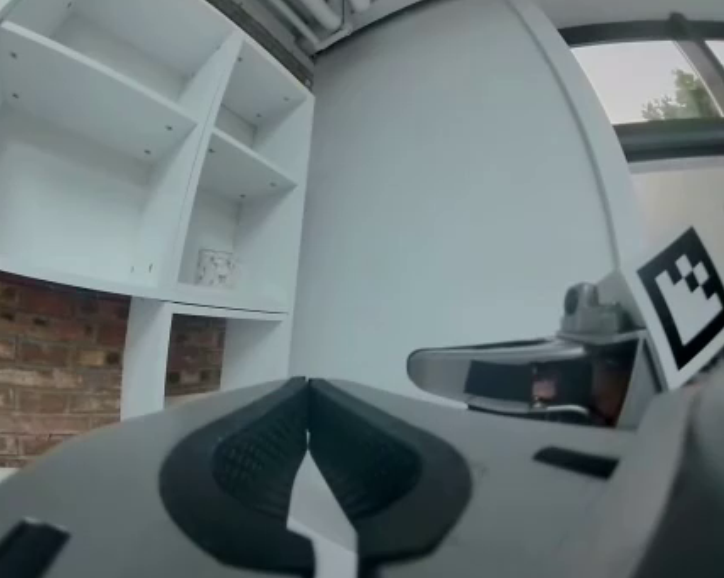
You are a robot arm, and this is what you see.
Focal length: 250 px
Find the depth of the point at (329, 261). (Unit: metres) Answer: Somewhere near 0.966 m.
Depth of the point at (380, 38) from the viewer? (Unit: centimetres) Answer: Roughly 98.0 cm.
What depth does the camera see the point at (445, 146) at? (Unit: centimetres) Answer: Somewhere near 82.2 cm.
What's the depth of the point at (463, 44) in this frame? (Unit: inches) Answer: Estimated at 31.6 in.
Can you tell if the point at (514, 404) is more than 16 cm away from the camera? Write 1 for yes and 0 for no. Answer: 0
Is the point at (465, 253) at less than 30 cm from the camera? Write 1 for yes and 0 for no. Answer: 0
